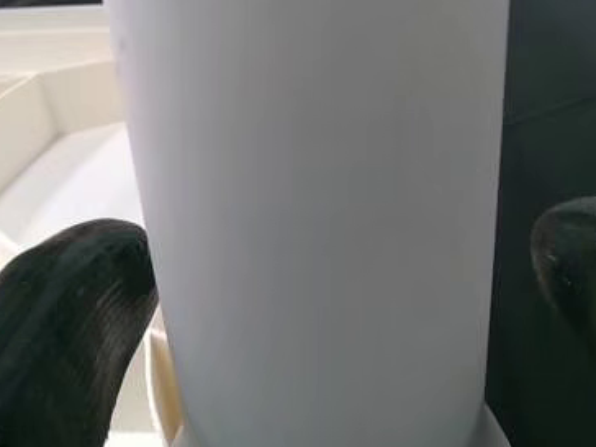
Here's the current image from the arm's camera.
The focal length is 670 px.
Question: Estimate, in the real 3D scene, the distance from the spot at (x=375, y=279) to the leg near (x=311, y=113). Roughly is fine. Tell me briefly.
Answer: Best guess: 18mm.

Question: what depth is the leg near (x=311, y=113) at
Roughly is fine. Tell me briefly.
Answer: Close to 58mm.

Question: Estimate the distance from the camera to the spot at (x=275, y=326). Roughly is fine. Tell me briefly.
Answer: Roughly 66mm from the viewpoint.

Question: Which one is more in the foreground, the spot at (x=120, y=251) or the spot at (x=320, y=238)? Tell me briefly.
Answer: The spot at (x=320, y=238) is nearer the lens.

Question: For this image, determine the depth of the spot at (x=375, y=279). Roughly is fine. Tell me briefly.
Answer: 65mm, roughly.

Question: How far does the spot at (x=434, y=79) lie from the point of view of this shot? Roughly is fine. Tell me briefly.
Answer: 59mm or so.

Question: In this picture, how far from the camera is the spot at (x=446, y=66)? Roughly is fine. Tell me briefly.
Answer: Looks like 59mm.

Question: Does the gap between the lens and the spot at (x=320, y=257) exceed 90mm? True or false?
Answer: False.

